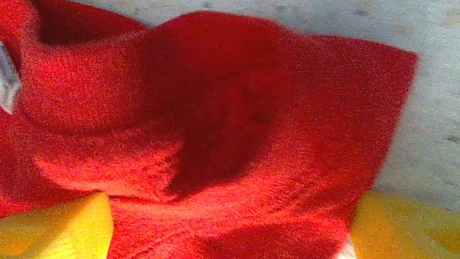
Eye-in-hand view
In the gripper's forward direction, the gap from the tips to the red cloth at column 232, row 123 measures 1.0 cm.
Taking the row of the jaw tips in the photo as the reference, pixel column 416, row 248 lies below it.
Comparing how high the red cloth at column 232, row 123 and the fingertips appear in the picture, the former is higher.
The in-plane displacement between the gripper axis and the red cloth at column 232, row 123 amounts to 0.1 cm right and 2.1 cm up.
